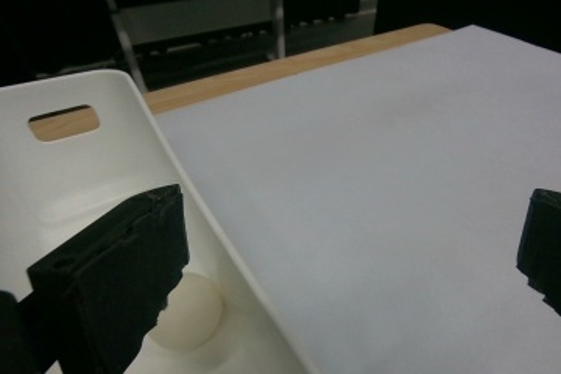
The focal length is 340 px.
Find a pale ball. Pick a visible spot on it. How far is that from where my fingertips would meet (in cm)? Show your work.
Where the fingertips would meet: pixel (349, 209), depth ≈ 11.4 cm
Pale ball: pixel (189, 312), depth ≈ 18.5 cm
Ahead = object depth - fingertip depth = 18.5 - 11.4 = 7.1 cm
Right of the fingertips ≈ -8.2 cm
Down from the fingertips ≈ 6.1 cm
Total distance = sqrt(ahead^2 + right^2 + down^2) = sqrt(7.1^2 + (-8.2)^2 + 6.1^2) = 12.4 cm
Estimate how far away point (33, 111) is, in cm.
22.6
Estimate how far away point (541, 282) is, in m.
0.080
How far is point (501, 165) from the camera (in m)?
0.326
